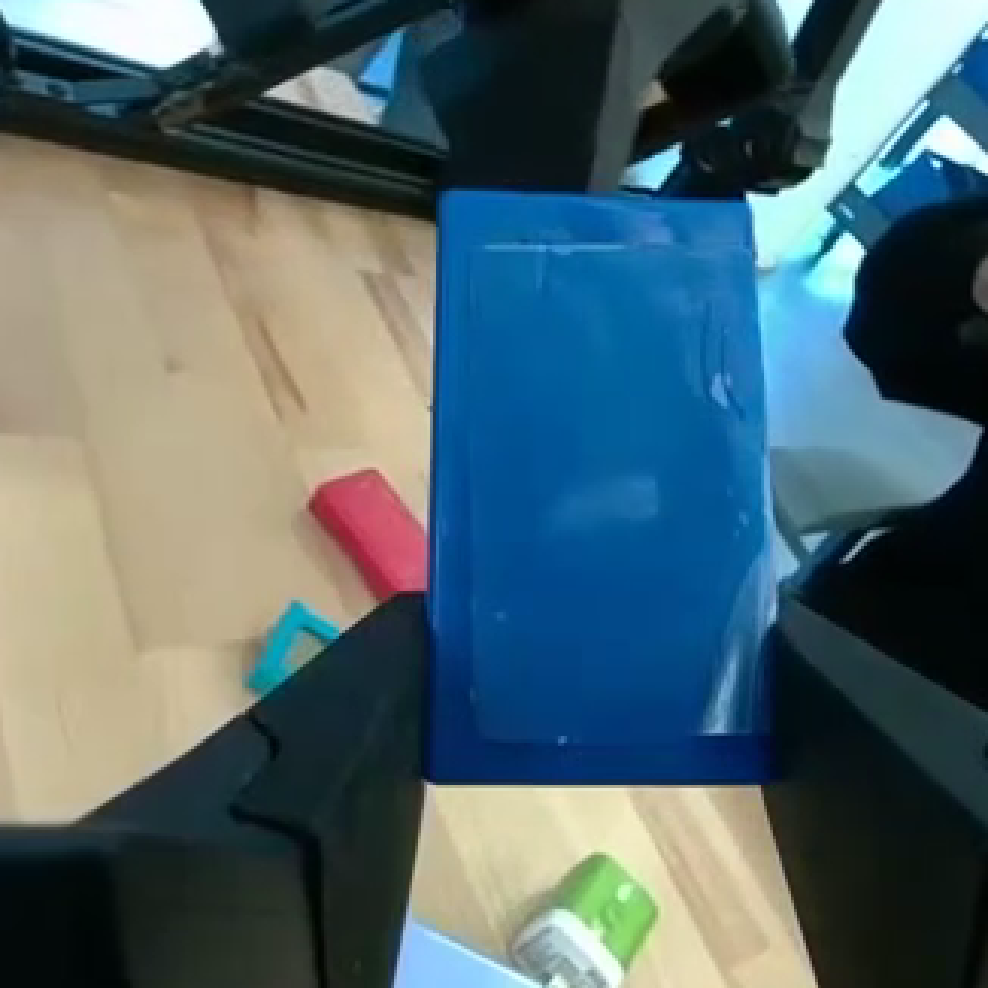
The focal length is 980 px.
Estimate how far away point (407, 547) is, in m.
0.42
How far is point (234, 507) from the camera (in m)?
0.41
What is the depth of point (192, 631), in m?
0.36
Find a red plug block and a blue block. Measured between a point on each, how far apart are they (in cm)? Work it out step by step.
Red plug block: pixel (359, 507), depth: about 42.4 cm
Blue block: pixel (601, 574), depth: about 9.8 cm
Offset in the image plane: about 6.9 cm
Depth offset = 42.4 - 9.8 = 32.6 cm
Distance = sqrt(offset in the image plane^2 + depth offset^2) = sqrt(6.9^2 + 32.6^2) = 33.3 cm
